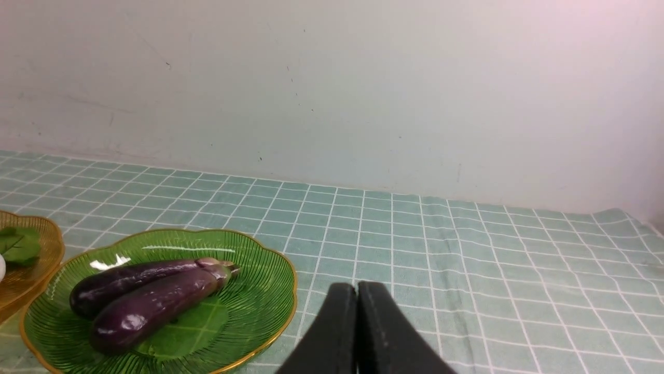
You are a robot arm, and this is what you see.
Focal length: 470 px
The spot at pixel [65, 178] and the spot at pixel [625, 297]: which one is nearer to the camera?
The spot at pixel [625, 297].
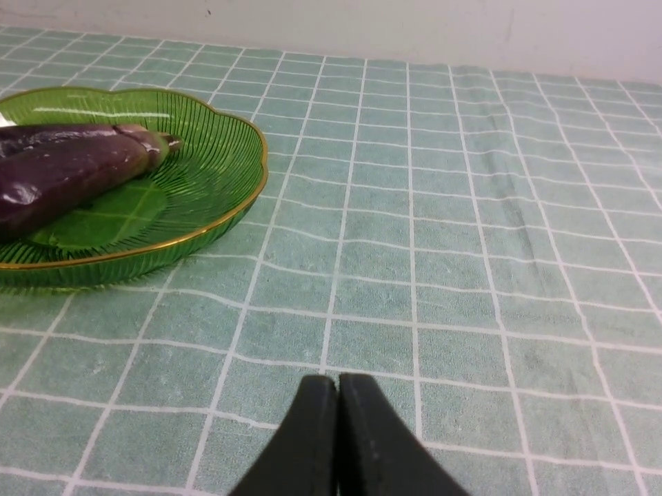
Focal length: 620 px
The spot at pixel [213, 456] and the spot at pixel [425, 242]: which one is nearer to the camera?
The spot at pixel [213, 456].
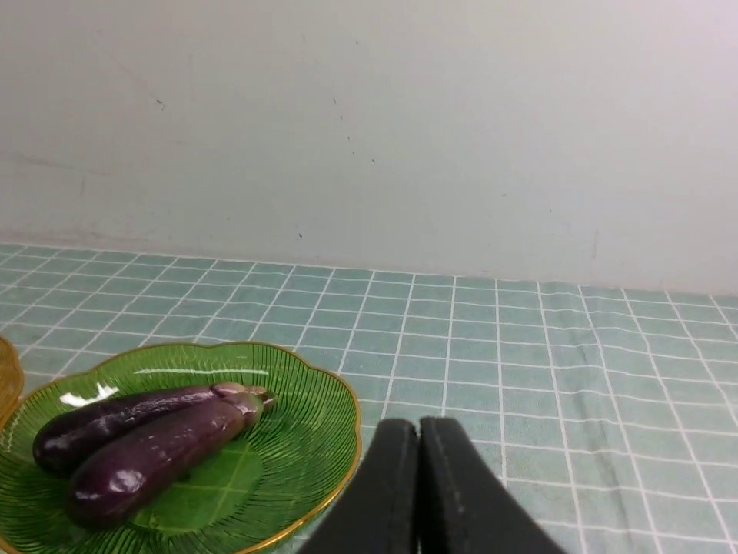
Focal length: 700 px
The spot at pixel [247, 243] and the spot at pixel [136, 322]: which one is nearer to the camera?
The spot at pixel [136, 322].
